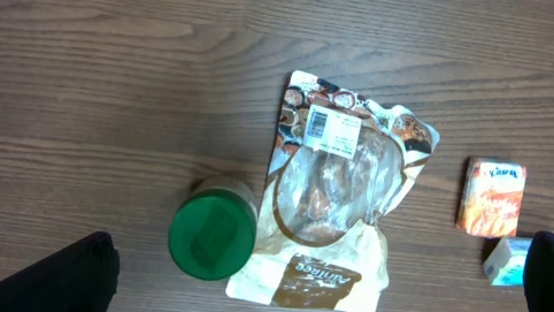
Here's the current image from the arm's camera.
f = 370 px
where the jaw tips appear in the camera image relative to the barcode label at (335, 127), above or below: below
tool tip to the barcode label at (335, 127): 24.9 centimetres
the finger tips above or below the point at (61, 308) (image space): above
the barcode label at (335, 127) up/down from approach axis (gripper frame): down 8.1 centimetres
